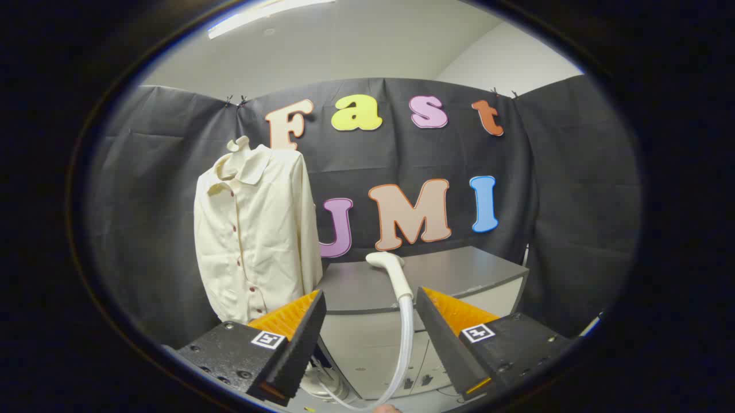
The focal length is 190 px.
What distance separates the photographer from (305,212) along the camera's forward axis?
0.405 m

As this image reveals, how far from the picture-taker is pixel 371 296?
334mm

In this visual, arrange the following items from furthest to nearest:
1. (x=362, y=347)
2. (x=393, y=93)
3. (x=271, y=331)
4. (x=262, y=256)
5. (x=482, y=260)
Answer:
1. (x=393, y=93)
2. (x=482, y=260)
3. (x=262, y=256)
4. (x=362, y=347)
5. (x=271, y=331)

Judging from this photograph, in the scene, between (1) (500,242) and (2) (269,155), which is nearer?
(2) (269,155)

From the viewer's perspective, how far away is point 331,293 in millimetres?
357

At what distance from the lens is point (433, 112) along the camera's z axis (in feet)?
2.379

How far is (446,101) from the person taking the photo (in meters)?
0.723

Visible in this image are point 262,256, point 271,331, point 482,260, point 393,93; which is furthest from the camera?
point 393,93

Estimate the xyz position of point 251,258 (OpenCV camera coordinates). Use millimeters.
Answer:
(-283, 127, 351)

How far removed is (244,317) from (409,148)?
2.972ft

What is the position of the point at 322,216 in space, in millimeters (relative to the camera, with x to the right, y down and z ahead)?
(-202, 25, 730)

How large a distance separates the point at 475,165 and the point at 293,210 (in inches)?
30.09

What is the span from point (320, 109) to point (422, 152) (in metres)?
0.539

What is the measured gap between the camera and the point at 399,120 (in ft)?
2.396

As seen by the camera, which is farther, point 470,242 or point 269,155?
point 470,242

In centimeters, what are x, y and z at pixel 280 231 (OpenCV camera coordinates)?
(-20.0, 5.1, 36.4)

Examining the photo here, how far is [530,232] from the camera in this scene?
0.720m

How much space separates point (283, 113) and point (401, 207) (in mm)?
799

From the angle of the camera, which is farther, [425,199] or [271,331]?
[425,199]

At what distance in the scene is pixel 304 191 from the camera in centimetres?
41.4

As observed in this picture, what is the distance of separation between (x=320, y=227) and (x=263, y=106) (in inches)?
33.47

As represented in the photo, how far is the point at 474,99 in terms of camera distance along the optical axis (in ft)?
2.350

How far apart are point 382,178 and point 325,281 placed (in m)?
0.494
